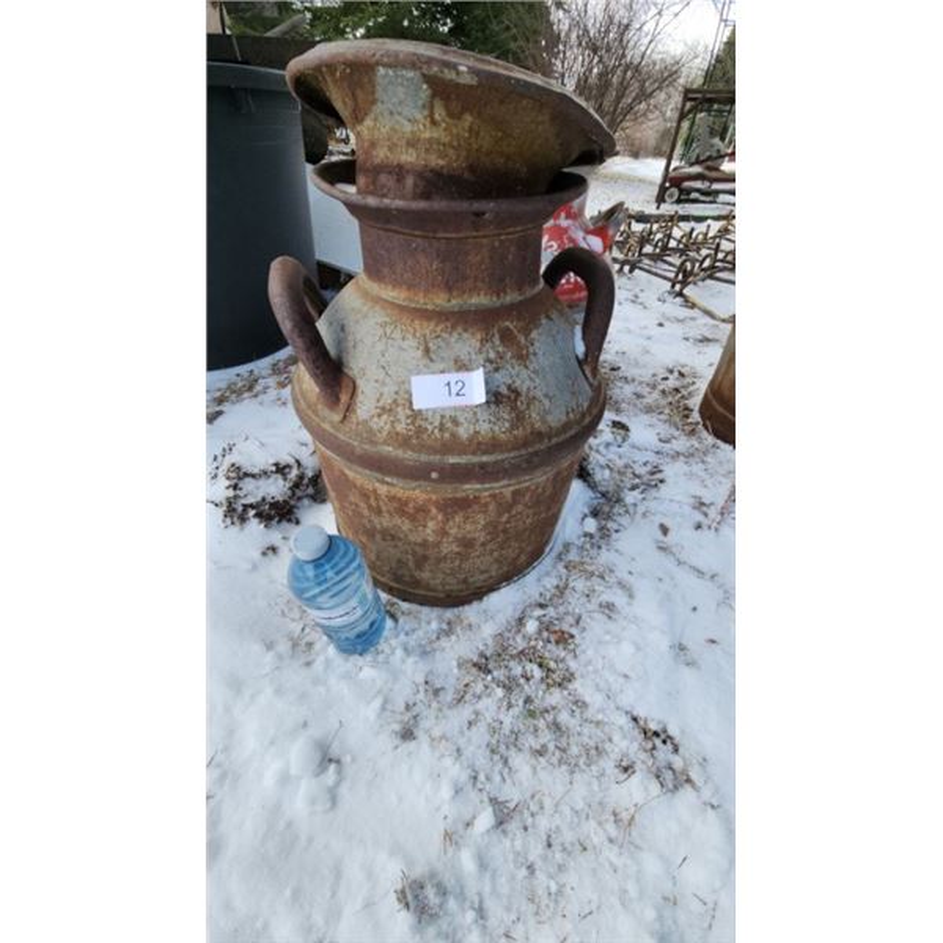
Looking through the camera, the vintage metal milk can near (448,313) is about 66.7 cm away.
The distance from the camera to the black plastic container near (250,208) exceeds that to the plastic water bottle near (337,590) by 58.0 cm.
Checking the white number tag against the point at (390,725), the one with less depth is the white number tag.
